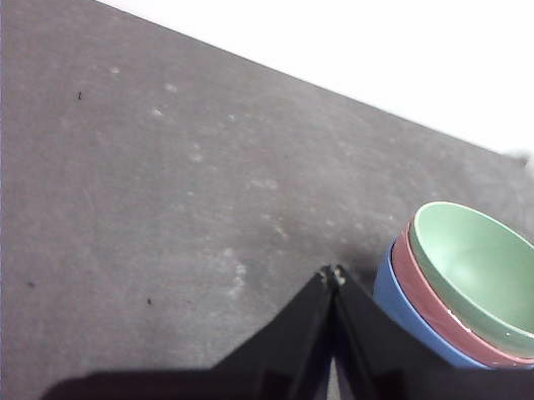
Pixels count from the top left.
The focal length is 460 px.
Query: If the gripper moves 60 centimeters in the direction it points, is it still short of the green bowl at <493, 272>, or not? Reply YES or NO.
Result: NO
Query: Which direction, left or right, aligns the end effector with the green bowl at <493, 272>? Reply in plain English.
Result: That's right.
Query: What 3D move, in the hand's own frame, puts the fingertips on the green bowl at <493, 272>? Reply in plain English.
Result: Go 15.5 centimeters to the right, 15.9 centimeters down and 27.0 centimeters forward.
